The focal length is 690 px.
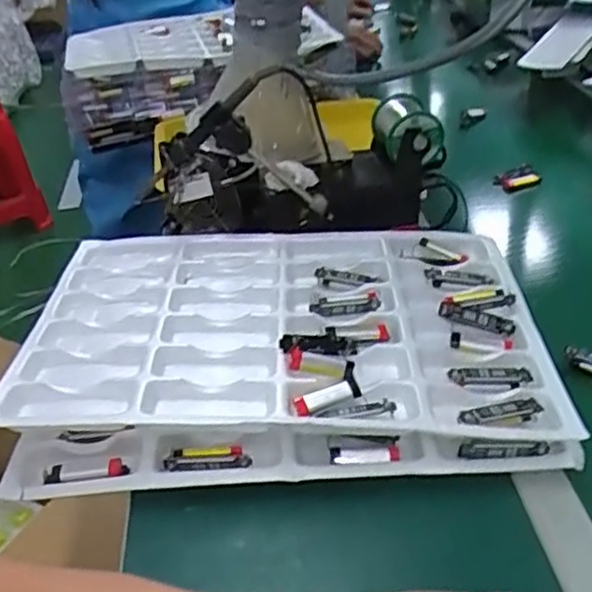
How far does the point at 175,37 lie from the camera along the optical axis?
144.1 centimetres

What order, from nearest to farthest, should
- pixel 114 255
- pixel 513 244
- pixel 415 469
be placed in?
1. pixel 415 469
2. pixel 114 255
3. pixel 513 244

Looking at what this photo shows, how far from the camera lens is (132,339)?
2.064ft

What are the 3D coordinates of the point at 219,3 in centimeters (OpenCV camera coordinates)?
(-17.6, -67.1, 160.5)

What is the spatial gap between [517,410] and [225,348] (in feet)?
0.827

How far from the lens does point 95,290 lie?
2.369 ft

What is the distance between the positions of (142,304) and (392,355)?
9.90 inches

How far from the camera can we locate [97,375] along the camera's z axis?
0.584m

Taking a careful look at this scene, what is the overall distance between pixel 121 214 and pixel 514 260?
1.038m

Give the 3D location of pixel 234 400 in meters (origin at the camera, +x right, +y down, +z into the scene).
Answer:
(-0.051, 0.086, 0.564)

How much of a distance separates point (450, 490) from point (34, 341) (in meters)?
0.373

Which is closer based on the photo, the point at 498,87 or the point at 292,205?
the point at 292,205

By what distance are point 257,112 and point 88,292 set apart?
0.288 metres

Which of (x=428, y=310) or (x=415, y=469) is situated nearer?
(x=415, y=469)

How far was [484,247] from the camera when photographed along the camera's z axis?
0.758 m

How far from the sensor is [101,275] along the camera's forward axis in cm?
74.5

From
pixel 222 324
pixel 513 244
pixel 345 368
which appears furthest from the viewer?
pixel 513 244

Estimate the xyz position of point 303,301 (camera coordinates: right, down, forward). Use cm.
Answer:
(0.7, 0.6, 68.3)

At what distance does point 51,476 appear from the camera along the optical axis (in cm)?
55.9

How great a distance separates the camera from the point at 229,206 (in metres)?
0.825

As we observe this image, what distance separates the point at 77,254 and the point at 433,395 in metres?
0.424

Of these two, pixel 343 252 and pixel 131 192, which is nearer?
pixel 343 252

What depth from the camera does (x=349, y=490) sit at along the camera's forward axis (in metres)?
0.534
